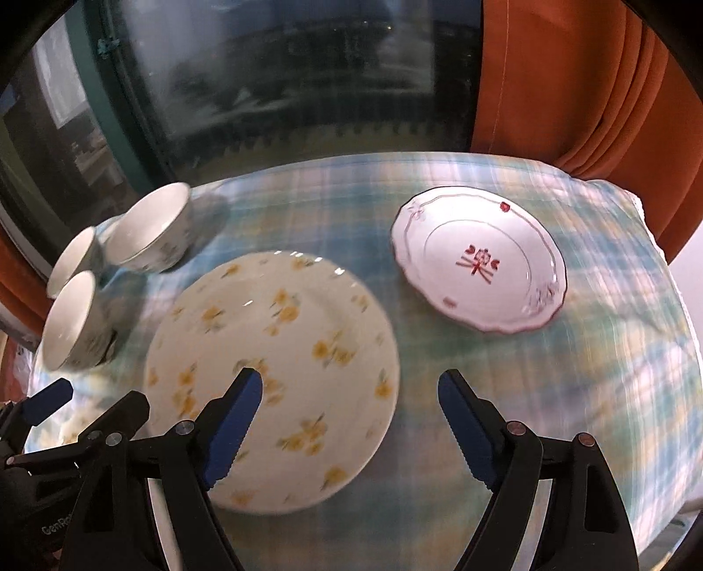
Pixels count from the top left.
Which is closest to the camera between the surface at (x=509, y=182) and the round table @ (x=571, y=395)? The round table @ (x=571, y=395)
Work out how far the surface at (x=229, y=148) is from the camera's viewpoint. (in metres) 0.486 m
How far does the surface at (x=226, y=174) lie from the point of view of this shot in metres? 0.544 m
